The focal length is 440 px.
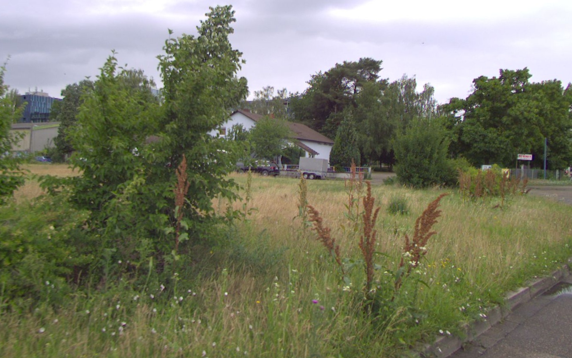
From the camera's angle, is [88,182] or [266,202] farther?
[266,202]

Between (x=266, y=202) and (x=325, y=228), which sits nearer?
(x=325, y=228)

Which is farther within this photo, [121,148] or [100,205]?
[100,205]

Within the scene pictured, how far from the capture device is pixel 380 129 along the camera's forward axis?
6901cm

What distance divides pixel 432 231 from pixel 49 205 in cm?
612

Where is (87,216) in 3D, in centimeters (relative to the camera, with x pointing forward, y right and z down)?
(393, -187, 34)

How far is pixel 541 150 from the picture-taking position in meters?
45.4

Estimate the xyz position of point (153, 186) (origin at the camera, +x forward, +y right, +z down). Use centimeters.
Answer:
(432, -135, 7)

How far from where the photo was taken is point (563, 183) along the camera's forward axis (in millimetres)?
38976

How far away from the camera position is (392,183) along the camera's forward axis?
26654 millimetres

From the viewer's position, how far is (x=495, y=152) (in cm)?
4002

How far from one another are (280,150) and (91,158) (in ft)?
142

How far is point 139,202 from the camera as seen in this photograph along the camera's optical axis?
4.31 m

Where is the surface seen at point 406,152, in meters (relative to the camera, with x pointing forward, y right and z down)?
(22.81, 6.01, -1.30)

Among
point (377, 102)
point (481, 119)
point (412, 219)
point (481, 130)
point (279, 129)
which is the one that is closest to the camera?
point (412, 219)

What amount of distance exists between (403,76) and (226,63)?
82025 millimetres

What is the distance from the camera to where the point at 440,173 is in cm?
2247

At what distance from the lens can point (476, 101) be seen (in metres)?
40.3

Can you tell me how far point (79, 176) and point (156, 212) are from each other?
3.52ft

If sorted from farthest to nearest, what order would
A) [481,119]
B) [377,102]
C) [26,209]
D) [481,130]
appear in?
[377,102], [481,119], [481,130], [26,209]

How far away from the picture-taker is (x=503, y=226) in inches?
376

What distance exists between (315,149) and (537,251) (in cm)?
5716

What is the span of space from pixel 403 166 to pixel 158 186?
20141 mm
